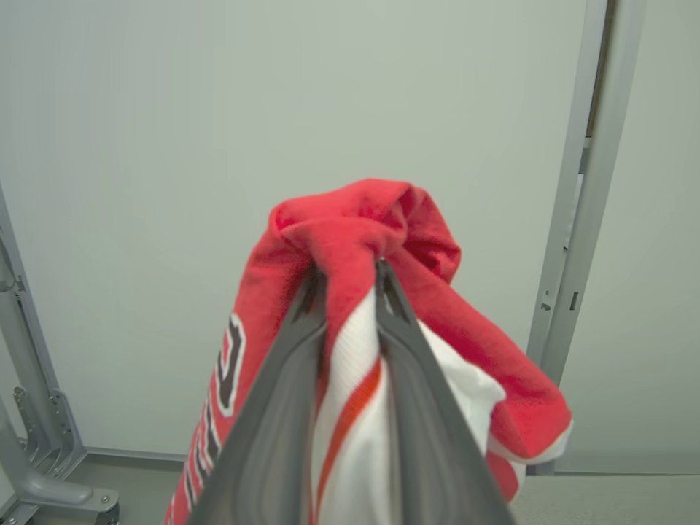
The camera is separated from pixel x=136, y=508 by 727 millimeters.
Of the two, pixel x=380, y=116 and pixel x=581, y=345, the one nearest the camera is pixel x=380, y=116.
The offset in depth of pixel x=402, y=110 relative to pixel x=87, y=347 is -194 millimeters.
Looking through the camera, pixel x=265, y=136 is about 542 millimeters away.
